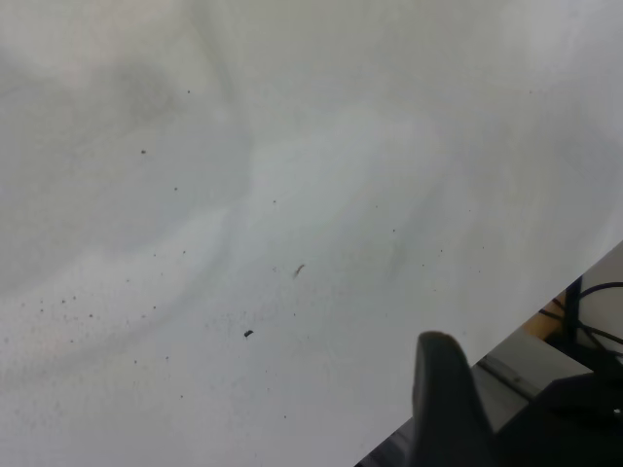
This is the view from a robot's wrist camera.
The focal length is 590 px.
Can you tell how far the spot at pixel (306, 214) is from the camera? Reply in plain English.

Measured from the camera, the spot at pixel (306, 214) is 23.7 centimetres away.

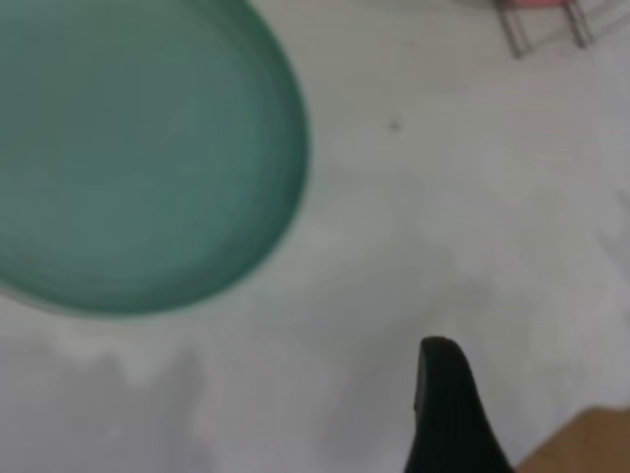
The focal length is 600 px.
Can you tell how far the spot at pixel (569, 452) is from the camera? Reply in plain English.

Measured from the camera, the spot at pixel (569, 452) is 43.4 centimetres away.

